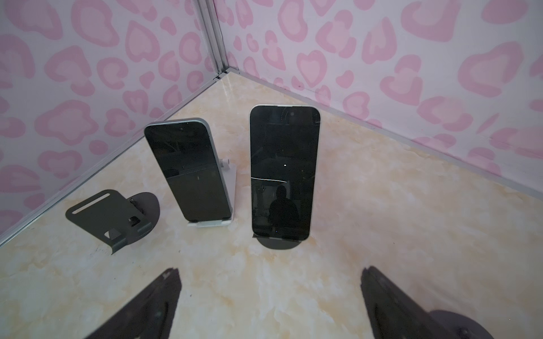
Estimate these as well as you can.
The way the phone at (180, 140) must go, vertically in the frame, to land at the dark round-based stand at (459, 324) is down.
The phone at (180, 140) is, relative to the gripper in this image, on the left.
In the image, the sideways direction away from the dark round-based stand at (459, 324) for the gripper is left.
